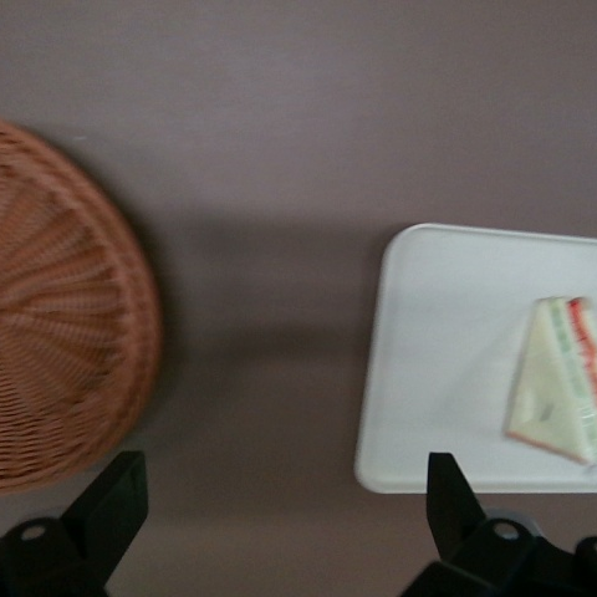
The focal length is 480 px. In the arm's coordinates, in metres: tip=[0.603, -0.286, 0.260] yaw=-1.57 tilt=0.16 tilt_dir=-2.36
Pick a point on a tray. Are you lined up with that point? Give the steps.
Tray: pixel (448, 361)
Going straight down, the gripper lands at: (276, 284)
Offset right in the picture ≈ 0.157 m
Offset up in the picture ≈ -0.080 m
Picture right, in the arm's axes = (cos(yaw), sin(yaw)) = (cos(-1.57), sin(-1.57)) = (0.001, -1.000)
Picture up, in the arm's axes = (-sin(yaw), cos(yaw)) = (1.000, 0.001)
Move = offset right × picture right + offset up × picture up = 0.157 × (0.001, -1.000) + (-0.080) × (1.000, 0.001) = (-0.080, -0.157) m
New position = tip + move = (0.603, -0.286) + (-0.080, -0.157) = (0.523, -0.443) m
Length of the move = √((-0.080)² + (-0.157)²) = 0.176 m
Lined up (within 0.02 m)? 0.176 ≥ 0.02, so no
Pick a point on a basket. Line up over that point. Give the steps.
Basket: pixel (11, 299)
Going straight down, the gripper lands at: (276, 284)
Offset right in the picture ≈ -0.206 m
Offset up in the picture ≈ 0.000 m
Picture right, in the arm's axes = (cos(yaw), sin(yaw)) = (cos(-1.57), sin(-1.57)) = (0.001, -1.000)
Picture up, in the arm's axes = (-sin(yaw), cos(yaw)) = (1.000, 0.001)
Move = offset right × picture right + offset up × picture up = -0.206 × (0.001, -1.000) + 0.000 × (1.000, 0.001) = (0.000, 0.206) m
New position = tip + move = (0.603, -0.286) + (0.000, 0.206) = (0.603, -0.080) m
Length of the move = √(0.000² + 0.206²) = 0.206 m
Lined up already (within 0.02 m)? 0.206 ≥ 0.02, so no
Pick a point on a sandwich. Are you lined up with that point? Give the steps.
Sandwich: pixel (566, 378)
Going straight down, the gripper lands at: (276, 284)
Offset right in the picture ≈ 0.240 m
Offset up in the picture ≈ -0.078 m
Picture right, in the arm's axes = (cos(yaw), sin(yaw)) = (cos(-1.57), sin(-1.57)) = (0.001, -1.000)
Picture up, in the arm's axes = (-sin(yaw), cos(yaw)) = (1.000, 0.001)
Move = offset right × picture right + offset up × picture up = 0.240 × (0.001, -1.000) + (-0.078) × (1.000, 0.001) = (-0.078, -0.240) m
New position = tip + move = (0.603, -0.286) + (-0.078, -0.240) = (0.525, -0.526) m
Length of the move = √((-0.078)² + (-0.240)²) = 0.252 m
Lined up (within 0.02 m)? 0.252 ≥ 0.02, so no
